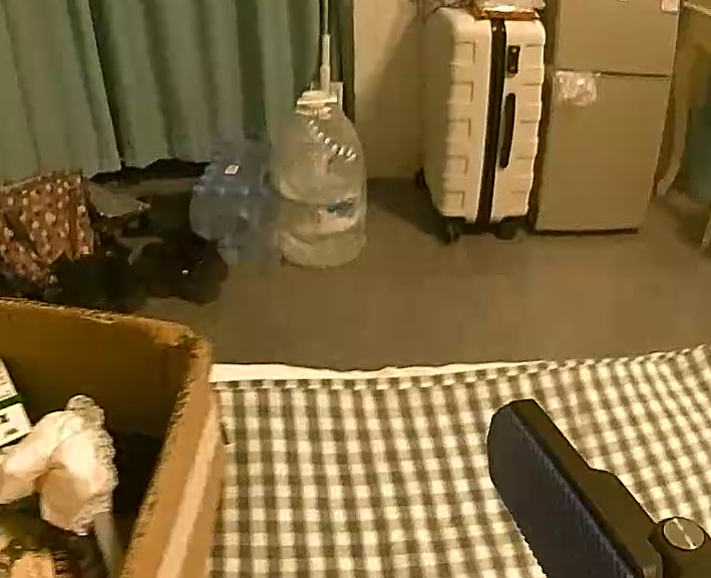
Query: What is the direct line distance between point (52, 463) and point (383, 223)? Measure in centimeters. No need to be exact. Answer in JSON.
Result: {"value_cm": 162}
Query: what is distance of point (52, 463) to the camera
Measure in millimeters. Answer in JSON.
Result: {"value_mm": 270}
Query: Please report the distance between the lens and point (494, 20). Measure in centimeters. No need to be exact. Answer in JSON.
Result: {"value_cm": 142}
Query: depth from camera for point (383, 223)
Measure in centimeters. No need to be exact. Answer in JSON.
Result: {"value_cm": 185}
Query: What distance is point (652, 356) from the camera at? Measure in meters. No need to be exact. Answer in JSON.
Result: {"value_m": 0.53}
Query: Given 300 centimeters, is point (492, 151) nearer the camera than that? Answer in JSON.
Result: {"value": true}
